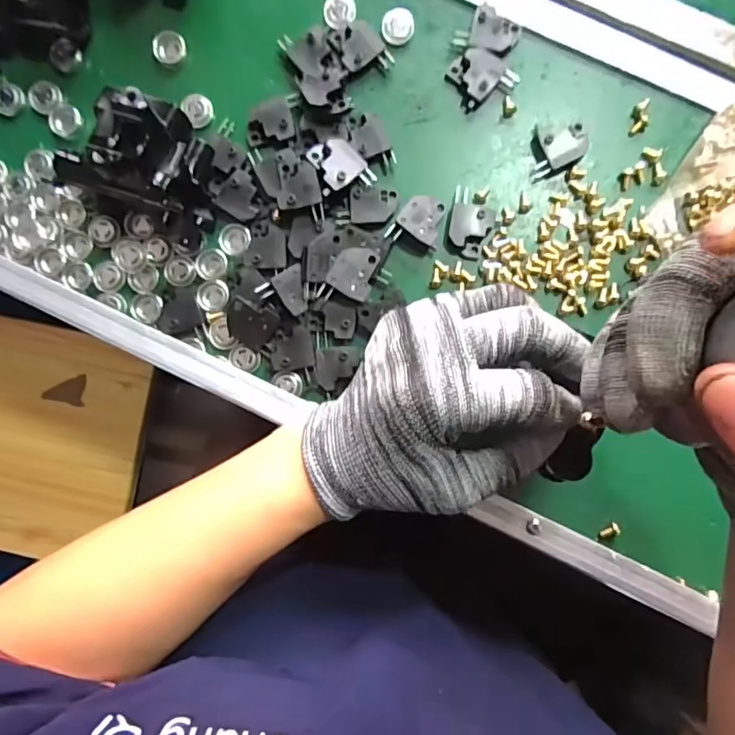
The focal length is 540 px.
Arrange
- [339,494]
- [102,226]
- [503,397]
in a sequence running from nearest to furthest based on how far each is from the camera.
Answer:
[503,397] → [339,494] → [102,226]

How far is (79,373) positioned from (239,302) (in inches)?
13.56

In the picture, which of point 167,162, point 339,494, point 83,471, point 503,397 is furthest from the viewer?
point 83,471

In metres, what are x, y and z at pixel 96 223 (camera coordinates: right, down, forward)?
(-0.159, -0.084, 0.314)

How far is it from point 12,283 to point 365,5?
0.260 m

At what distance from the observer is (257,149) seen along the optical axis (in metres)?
0.309

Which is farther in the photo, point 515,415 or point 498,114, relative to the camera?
point 498,114

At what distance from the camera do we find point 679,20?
0.974 feet

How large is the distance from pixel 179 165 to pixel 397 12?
0.503 feet

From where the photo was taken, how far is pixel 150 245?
1.026 ft

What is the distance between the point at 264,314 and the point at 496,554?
0.248 meters

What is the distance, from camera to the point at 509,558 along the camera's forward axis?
1.299 feet

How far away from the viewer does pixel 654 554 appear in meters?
0.301

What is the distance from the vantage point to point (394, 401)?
0.209m

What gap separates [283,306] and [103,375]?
341 millimetres

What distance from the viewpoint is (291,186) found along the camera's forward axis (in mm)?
295

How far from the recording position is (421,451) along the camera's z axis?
214mm

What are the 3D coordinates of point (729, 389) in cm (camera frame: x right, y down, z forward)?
(8.7, 0.5, 12.9)

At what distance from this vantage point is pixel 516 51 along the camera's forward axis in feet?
1.002

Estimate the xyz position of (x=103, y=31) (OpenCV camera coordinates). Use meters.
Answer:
(-0.157, -0.200, 0.320)

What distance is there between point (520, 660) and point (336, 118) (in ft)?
1.000

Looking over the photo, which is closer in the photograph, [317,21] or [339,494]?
[339,494]

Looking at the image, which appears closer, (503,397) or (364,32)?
(503,397)
